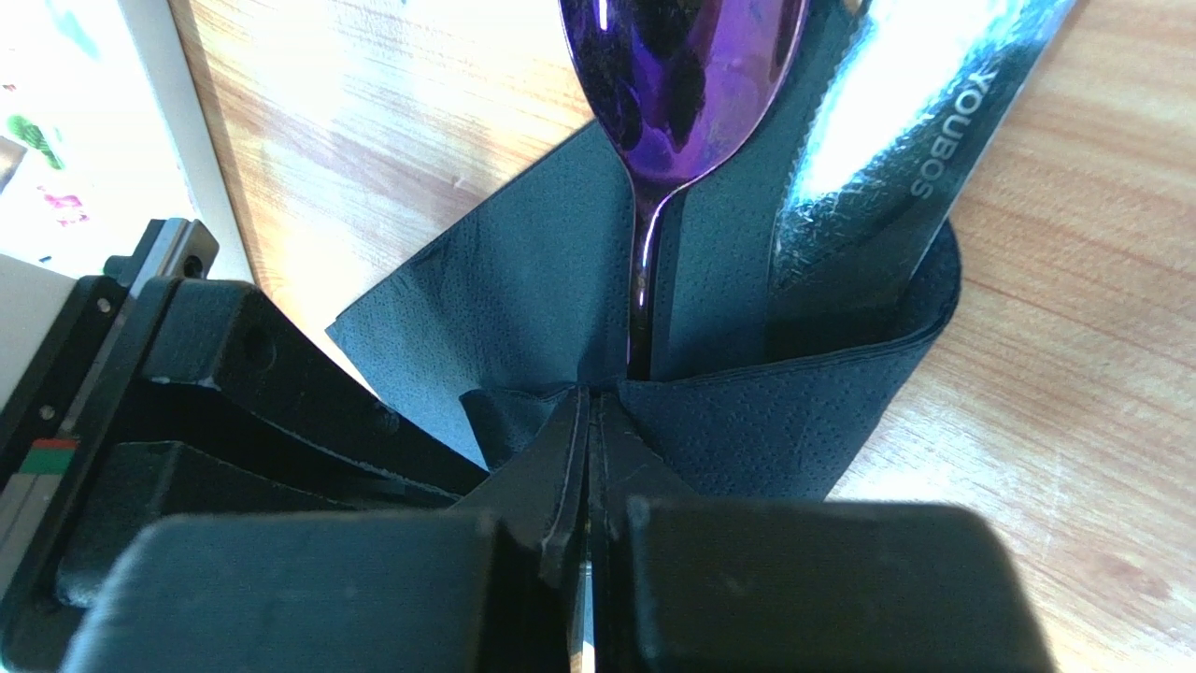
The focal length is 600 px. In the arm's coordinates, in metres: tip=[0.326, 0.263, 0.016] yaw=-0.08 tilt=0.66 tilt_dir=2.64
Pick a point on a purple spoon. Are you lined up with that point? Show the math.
Purple spoon: at (678, 59)
Where the gripper would land if lowered straight down: (594, 397)
Error right in the image ≈ 0.023 m
Error up in the image ≈ 0.082 m
Image right, in the arm's axes = (cos(yaw), sin(yaw)) = (cos(-0.08), sin(-0.08)) = (0.997, -0.080)
Image up, in the arm's axes = (-sin(yaw), cos(yaw)) = (0.080, 0.997)
Move = error right × image right + error up × image up = 0.023 × (0.997, -0.080) + 0.082 × (0.080, 0.997) = (0.029, 0.080) m
Goal = tip + move = (0.326, 0.263) + (0.029, 0.080) = (0.355, 0.343) m
Length of the move = √(0.029² + 0.080²) = 0.085 m
Lined up (within 0.02 m)? 0.085 ≥ 0.02, so no
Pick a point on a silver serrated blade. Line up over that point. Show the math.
Silver serrated blade: at (940, 57)
Where the gripper would land if lowered straight down: (594, 397)
Error right in the image ≈ 0.055 m
Error up in the image ≈ 0.085 m
Image right, in the arm's axes = (cos(yaw), sin(yaw)) = (cos(-0.08), sin(-0.08)) = (0.997, -0.080)
Image up, in the arm's axes = (-sin(yaw), cos(yaw)) = (0.080, 0.997)
Move = error right × image right + error up × image up = 0.055 × (0.997, -0.080) + 0.085 × (0.080, 0.997) = (0.062, 0.080) m
Goal = tip + move = (0.326, 0.263) + (0.062, 0.080) = (0.388, 0.343) m
Length of the move = √(0.062² + 0.080²) = 0.101 m
Lined up already (within 0.02 m)? 0.101 ≥ 0.02, so no
